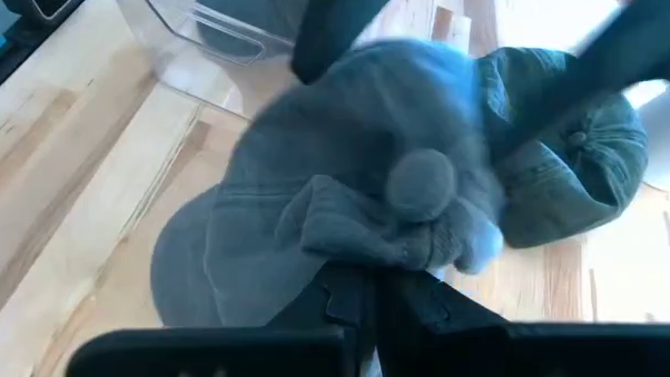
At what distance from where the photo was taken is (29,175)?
0.239m

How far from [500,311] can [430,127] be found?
0.744 ft

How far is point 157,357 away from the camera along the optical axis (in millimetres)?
34

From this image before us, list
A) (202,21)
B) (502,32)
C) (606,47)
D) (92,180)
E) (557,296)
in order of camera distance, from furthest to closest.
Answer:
(502,32), (557,296), (92,180), (202,21), (606,47)

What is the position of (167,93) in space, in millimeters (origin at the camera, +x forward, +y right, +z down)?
(291, -136, -77)

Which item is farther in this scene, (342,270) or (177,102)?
(177,102)

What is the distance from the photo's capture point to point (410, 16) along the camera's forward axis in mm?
404

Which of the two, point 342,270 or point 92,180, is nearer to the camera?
point 342,270

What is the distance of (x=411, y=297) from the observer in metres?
0.068

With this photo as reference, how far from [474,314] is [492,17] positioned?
471 millimetres

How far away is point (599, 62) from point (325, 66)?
64 mm

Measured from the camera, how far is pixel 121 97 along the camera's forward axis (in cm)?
28.0

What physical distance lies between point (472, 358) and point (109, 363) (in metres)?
0.040

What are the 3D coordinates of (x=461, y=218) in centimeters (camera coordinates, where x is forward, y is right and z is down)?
(8.9, 3.1, 0.7)

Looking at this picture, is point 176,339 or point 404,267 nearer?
point 176,339

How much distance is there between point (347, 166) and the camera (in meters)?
0.107

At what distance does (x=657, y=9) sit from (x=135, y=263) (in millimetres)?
263

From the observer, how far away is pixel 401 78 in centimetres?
10.5

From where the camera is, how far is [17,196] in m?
0.232

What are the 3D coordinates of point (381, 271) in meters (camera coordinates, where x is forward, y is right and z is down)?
(0.083, 0.011, 0.019)

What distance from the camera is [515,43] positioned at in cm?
42.2

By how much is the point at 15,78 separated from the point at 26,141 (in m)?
0.059

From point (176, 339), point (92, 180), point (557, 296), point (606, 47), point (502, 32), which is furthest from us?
point (502, 32)
